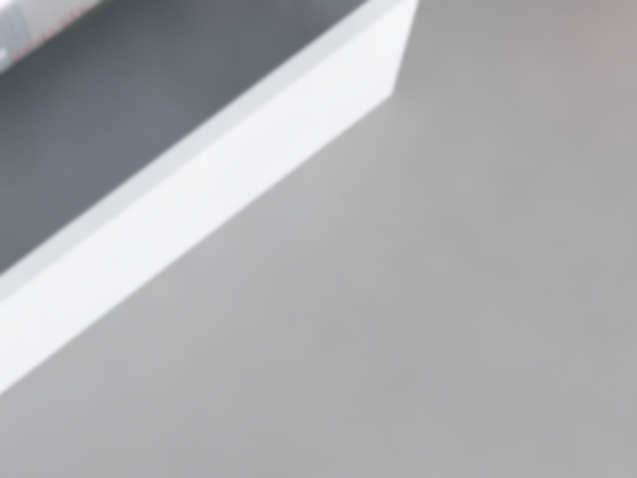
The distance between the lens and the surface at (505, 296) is 0.62 m.
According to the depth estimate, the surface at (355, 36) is 0.57 m from the camera.
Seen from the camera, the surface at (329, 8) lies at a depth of 0.62 m.
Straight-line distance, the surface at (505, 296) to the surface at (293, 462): 0.09 m.
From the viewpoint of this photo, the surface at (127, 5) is 0.65 m away.
